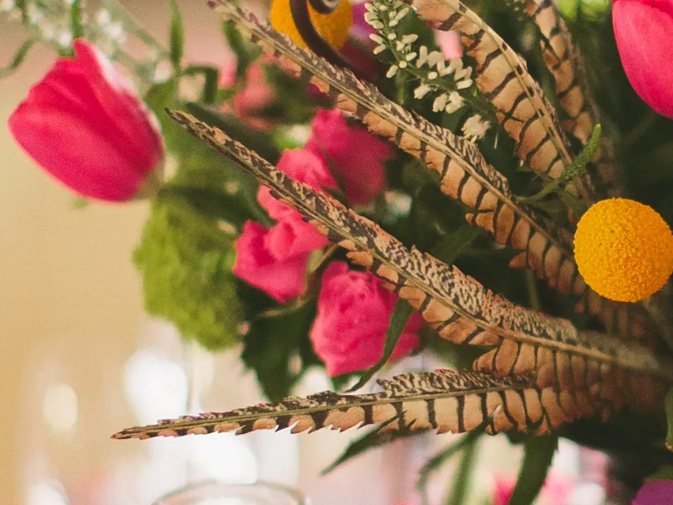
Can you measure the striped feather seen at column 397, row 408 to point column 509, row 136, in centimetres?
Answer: About 11.2 cm.
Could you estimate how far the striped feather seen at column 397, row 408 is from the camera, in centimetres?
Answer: About 103.9 cm.
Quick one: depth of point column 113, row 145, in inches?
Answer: About 45.3 in.
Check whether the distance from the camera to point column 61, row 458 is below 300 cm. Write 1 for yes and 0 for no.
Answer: 1
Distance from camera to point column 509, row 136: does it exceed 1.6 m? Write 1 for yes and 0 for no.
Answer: 0
